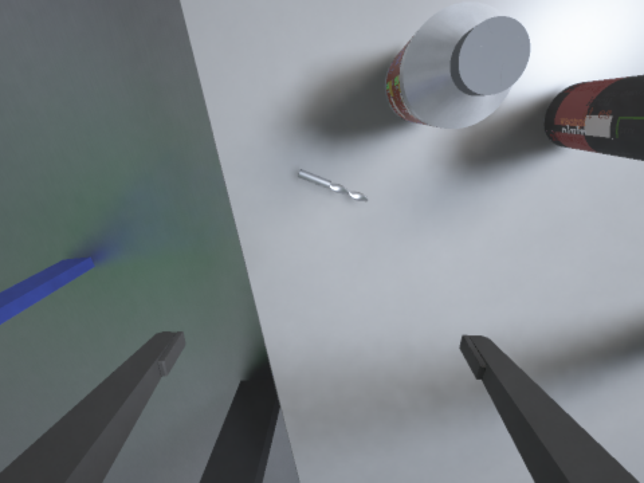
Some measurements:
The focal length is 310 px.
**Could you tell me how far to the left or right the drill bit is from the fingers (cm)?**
Right 0.4 cm.

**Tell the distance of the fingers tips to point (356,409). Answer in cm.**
38.0 cm.

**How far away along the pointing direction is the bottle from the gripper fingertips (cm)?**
6.8 cm.

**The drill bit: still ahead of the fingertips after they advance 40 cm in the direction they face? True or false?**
False.

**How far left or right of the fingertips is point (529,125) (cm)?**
Right 18.4 cm.

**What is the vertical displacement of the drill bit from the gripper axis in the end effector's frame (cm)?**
Up 0.7 cm.

